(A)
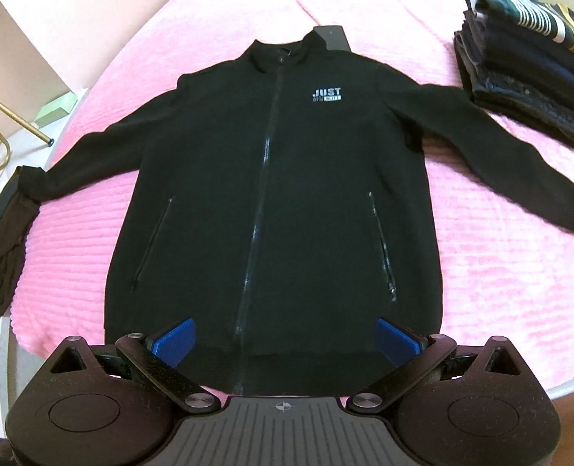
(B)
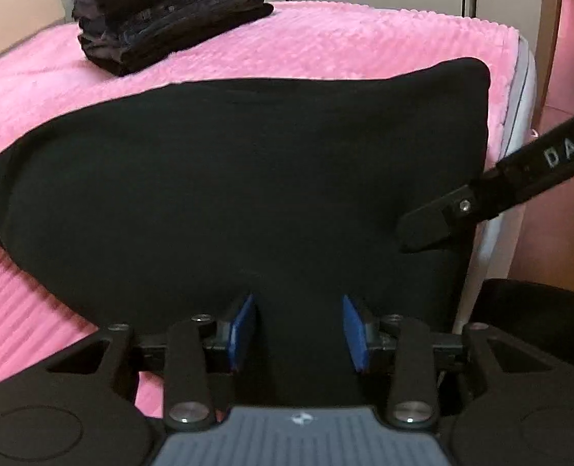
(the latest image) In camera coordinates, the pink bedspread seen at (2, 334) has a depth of 223 millimeters.
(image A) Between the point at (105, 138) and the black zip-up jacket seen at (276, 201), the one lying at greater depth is the point at (105, 138).
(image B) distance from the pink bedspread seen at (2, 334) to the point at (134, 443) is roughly 258 millimeters
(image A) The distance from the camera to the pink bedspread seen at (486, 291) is 319 millimeters.
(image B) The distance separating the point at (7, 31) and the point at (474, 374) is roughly 2031 millimeters.
